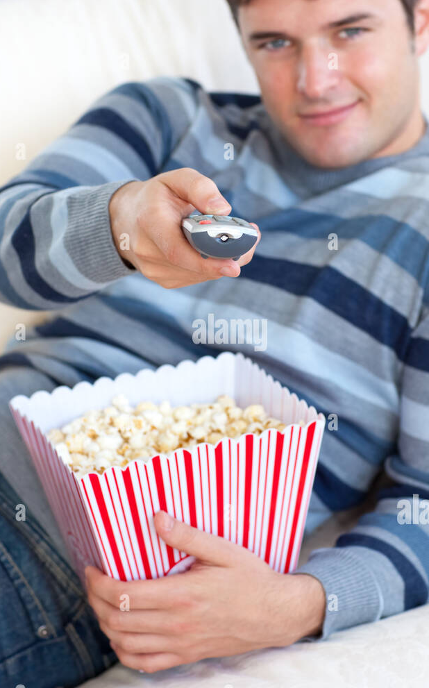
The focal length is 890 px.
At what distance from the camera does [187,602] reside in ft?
2.61

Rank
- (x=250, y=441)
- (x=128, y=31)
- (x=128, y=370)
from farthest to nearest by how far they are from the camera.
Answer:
1. (x=128, y=31)
2. (x=128, y=370)
3. (x=250, y=441)

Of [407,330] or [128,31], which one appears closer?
[407,330]

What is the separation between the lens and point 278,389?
0.88 metres

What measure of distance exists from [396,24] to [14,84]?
522 mm

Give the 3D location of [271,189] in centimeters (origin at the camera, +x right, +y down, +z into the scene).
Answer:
(7, -20, 117)

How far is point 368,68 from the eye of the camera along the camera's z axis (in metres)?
1.08

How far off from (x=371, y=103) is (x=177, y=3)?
48 centimetres

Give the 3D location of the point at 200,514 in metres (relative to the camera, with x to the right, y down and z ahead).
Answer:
(-0.01, 0.15, 0.78)

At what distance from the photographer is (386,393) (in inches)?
39.9

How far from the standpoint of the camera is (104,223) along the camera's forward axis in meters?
0.86

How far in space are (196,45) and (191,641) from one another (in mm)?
967

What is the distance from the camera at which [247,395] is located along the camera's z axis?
3.09 feet

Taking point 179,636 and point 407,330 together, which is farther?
point 407,330

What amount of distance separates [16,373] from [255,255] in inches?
13.1

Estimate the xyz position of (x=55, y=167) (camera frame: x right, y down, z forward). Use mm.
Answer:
(-192, -214, 1085)

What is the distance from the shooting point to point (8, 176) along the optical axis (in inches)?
48.6

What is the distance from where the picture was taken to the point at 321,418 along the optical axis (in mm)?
776

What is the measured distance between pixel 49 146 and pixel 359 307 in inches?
17.6

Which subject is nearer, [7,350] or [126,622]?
[126,622]

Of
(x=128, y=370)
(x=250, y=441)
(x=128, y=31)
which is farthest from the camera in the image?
(x=128, y=31)

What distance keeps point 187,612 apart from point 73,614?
18 centimetres

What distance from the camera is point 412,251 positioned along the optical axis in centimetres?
100
